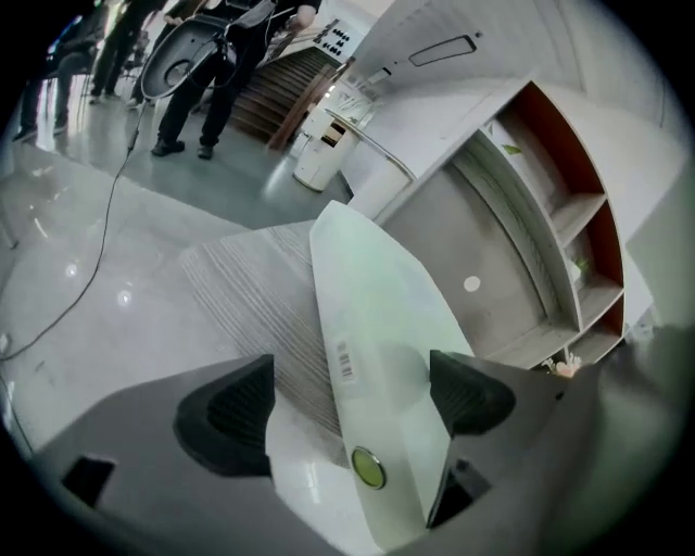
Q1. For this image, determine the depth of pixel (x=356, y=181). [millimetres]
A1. 2335 mm.

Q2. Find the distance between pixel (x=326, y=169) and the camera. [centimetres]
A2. 144.3 cm.

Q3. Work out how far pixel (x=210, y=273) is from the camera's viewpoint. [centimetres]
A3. 11.0 cm.

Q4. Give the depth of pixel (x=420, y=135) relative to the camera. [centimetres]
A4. 149.2 cm.

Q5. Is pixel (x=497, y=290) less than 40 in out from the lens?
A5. Yes.

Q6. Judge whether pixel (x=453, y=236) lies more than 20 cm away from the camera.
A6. Yes.

